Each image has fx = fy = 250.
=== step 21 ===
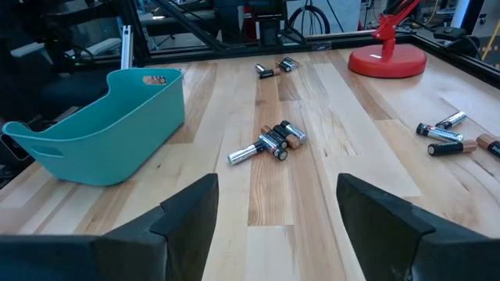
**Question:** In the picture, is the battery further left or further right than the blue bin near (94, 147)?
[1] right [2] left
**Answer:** 1

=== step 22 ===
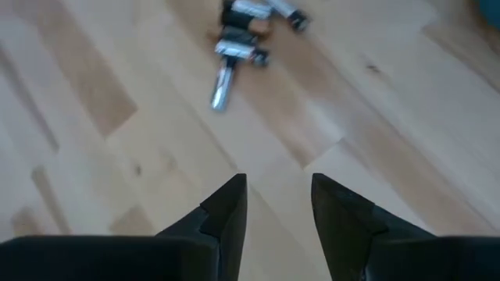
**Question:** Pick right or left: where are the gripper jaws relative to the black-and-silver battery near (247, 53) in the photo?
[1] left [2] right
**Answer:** 2

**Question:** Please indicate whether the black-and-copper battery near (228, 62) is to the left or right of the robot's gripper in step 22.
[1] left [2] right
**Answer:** 1

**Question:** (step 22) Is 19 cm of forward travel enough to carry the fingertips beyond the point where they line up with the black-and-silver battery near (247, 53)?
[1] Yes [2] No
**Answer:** 1

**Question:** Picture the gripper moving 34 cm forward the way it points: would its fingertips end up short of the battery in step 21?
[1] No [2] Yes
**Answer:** 1

